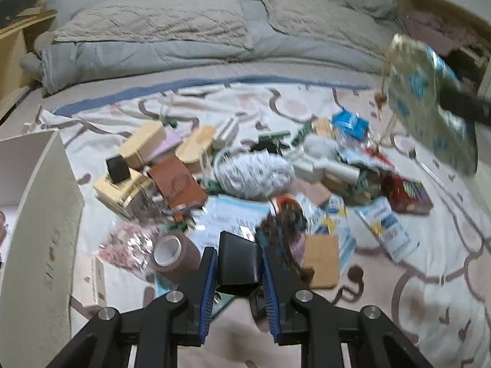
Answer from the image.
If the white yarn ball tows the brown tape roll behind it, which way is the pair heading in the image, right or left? right
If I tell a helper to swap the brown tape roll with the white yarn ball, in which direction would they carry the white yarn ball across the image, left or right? left
